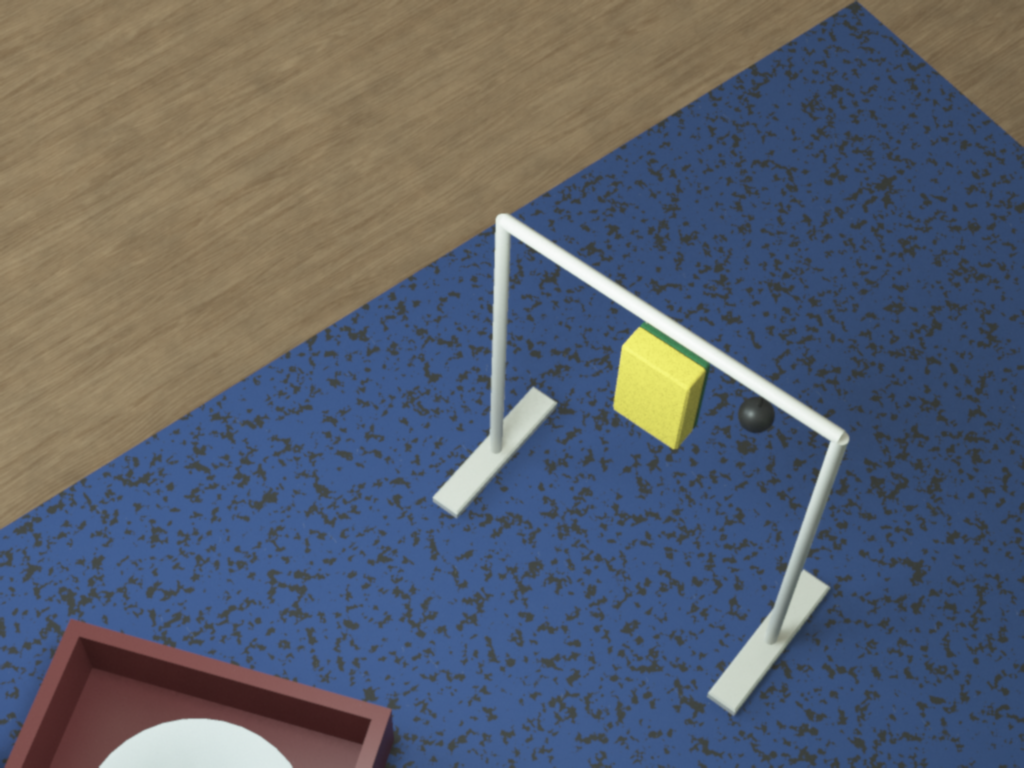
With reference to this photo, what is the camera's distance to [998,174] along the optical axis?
206.4 cm

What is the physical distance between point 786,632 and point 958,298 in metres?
0.439

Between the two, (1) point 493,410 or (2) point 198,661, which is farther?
(1) point 493,410

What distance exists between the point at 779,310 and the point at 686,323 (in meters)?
0.099

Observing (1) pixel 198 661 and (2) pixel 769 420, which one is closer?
(2) pixel 769 420

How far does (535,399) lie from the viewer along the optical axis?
6.199 ft

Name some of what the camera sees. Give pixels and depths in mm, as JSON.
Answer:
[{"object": "ball", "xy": [756, 415], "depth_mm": 1478}]

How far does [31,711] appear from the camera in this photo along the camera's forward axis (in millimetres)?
1642

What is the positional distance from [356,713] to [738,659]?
361 millimetres

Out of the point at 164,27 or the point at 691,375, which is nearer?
the point at 691,375

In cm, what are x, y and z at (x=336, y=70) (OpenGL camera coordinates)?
(-27.5, 49.2, -297.1)

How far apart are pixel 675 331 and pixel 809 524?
0.680 feet

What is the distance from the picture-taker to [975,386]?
192.4 centimetres

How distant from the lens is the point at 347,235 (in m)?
2.808

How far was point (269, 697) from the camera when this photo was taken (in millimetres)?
1673

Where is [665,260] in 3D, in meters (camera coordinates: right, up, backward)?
(0.162, 0.130, -1.995)

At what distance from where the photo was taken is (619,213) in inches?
79.73

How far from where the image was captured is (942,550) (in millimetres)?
1827
